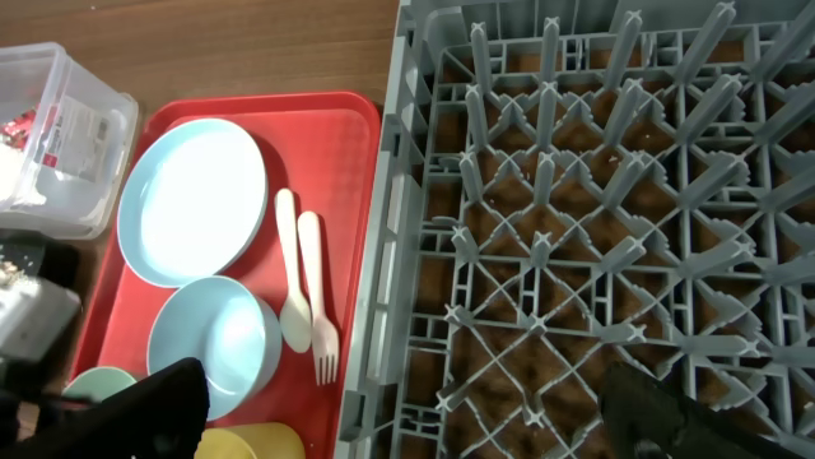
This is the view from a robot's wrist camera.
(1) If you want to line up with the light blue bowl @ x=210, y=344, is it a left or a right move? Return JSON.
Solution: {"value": "left"}
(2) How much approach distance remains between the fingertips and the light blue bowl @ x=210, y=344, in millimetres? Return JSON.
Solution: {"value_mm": 238}
